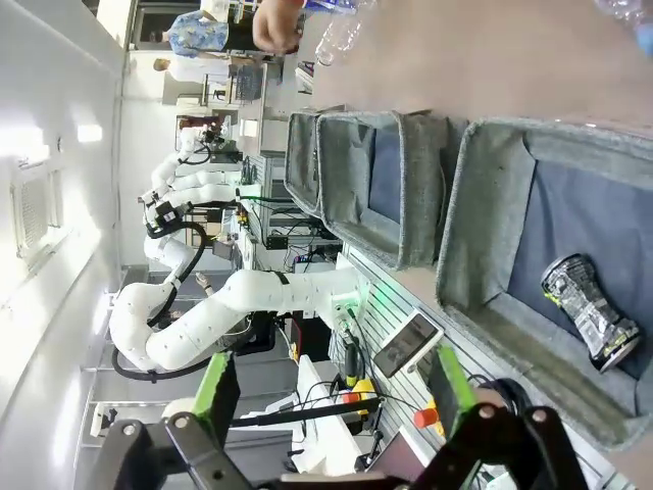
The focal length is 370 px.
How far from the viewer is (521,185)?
0.37 meters

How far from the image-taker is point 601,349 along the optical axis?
9.50 inches

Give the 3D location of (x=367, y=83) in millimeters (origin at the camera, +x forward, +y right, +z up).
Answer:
(722, 88, 359)

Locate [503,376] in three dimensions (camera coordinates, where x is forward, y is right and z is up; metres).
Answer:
(0.568, 0.310, -0.217)

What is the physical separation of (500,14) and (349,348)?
932 millimetres

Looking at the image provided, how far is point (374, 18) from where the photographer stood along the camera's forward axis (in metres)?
0.67

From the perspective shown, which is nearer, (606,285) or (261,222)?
(606,285)

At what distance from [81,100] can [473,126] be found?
4.23 meters

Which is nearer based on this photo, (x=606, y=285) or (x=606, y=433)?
(x=606, y=433)

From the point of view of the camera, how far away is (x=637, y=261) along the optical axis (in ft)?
0.80

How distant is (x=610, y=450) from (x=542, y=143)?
11.99 inches

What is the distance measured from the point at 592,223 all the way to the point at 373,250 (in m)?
0.35

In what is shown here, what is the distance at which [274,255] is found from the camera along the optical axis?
8.658 ft

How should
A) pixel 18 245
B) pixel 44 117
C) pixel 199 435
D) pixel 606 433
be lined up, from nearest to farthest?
pixel 199 435 < pixel 606 433 < pixel 18 245 < pixel 44 117

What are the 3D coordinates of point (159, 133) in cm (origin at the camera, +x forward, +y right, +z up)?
(483.3, -245.1, 174.7)

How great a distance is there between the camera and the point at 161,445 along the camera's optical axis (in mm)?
89

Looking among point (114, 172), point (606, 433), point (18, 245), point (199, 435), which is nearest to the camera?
point (199, 435)

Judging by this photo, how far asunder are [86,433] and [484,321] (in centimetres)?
352.9

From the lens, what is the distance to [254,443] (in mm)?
3014

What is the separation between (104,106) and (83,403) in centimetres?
359.2

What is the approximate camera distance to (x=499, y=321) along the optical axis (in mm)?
398

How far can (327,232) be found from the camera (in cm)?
262.8

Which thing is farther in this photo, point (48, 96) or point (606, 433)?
point (48, 96)
